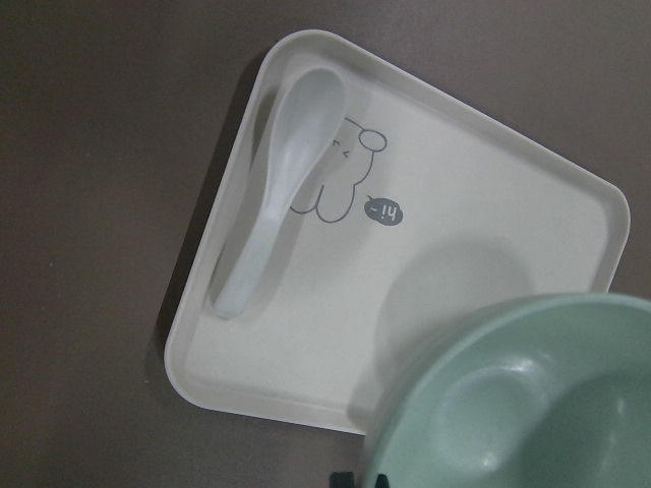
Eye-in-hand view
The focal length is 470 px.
Tell me the distance from the viewpoint to the point at (419,54). 29 centimetres
For the log: distance between the point at (330,215) and the point at (610,286)? 25 centimetres
The point at (599,349) to the point at (2,443), how far? 29 centimetres
